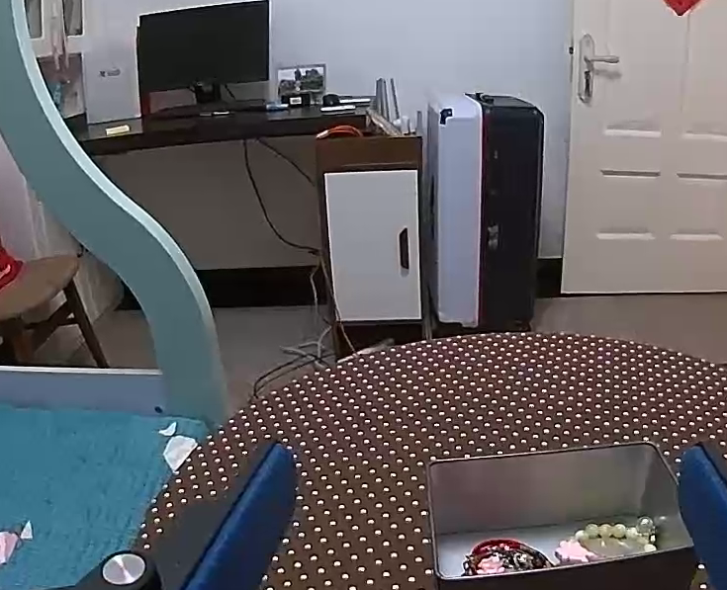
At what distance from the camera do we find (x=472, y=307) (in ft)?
6.589

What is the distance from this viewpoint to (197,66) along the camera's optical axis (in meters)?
2.098

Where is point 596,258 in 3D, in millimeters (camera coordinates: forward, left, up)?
(2289, -923, 147)

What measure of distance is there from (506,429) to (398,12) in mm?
1963

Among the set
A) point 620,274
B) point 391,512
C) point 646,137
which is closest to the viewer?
point 391,512

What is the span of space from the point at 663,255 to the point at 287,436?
2.176m

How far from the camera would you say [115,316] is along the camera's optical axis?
8.217 feet

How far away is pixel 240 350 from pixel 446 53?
51.80 inches

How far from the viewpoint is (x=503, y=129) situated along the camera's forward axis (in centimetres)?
175.1

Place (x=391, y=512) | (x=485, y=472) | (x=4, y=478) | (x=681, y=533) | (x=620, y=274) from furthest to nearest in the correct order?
(x=620, y=274)
(x=4, y=478)
(x=391, y=512)
(x=485, y=472)
(x=681, y=533)

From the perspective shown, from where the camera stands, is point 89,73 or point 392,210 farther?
point 89,73

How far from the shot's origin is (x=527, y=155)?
70.14 inches

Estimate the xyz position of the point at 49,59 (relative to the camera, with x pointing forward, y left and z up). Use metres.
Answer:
(1.909, 1.197, 0.835)

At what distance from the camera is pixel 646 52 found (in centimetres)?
193.9

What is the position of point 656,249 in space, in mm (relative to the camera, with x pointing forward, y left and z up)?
(2240, -1170, 186)

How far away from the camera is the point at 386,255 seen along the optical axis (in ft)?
5.890

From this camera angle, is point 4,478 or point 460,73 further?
point 460,73

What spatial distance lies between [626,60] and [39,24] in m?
2.152

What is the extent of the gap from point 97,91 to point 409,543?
2.314 meters

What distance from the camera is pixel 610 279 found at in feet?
7.596

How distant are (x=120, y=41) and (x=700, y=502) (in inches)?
97.96

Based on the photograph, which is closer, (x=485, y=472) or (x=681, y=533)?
(x=681, y=533)

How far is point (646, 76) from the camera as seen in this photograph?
197.6cm
